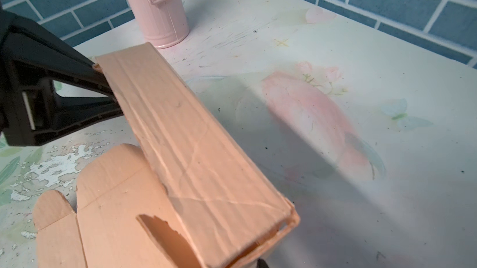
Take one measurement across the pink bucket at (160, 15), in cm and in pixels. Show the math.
Actual size ≈ 8.6 cm
Edges: (133, 14), (181, 1)
Apparent size = √((181 - 133)² + (14 - 1)²) = 50 px
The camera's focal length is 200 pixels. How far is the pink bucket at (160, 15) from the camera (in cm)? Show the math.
Depth = focal length × actual size / apparent size = 200 × 8.6 / 50 = 34.4 cm
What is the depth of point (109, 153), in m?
0.248
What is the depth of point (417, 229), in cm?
16.0
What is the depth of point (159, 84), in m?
0.120
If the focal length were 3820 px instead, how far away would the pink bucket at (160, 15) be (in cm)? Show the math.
Depth = focal length × actual size / apparent size = 3820 × 8.6 / 50 = 657.0 cm
